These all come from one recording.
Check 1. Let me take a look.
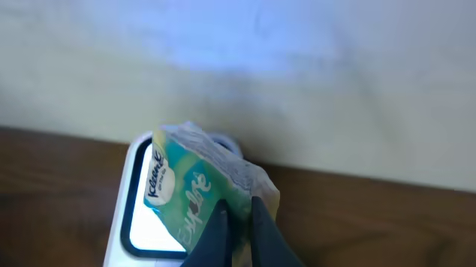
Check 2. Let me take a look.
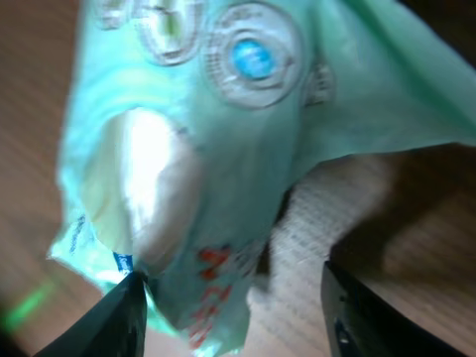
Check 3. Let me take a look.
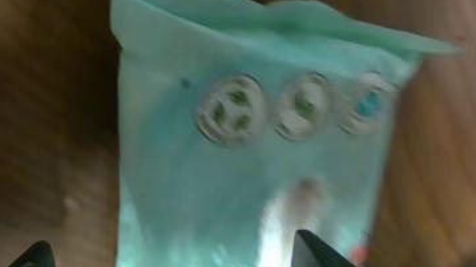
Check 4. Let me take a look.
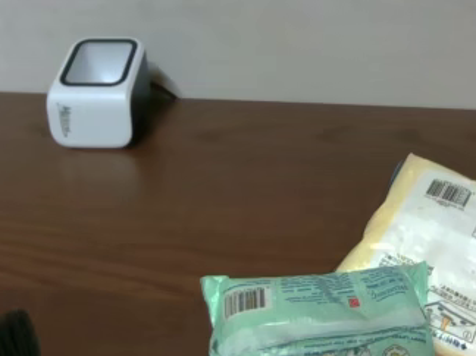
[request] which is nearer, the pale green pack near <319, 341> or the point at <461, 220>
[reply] pale green pack near <319, 341>
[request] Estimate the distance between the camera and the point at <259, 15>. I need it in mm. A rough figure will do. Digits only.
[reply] 569
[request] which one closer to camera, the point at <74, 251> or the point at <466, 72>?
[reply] point at <74, 251>
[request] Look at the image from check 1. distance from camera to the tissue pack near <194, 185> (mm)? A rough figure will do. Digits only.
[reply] 98
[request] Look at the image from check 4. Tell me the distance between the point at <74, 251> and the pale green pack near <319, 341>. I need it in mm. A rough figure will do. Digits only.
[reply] 230
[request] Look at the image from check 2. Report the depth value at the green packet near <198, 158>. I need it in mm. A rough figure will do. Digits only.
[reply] 70
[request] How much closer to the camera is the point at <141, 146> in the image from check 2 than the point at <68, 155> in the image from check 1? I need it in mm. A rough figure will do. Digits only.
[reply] 191
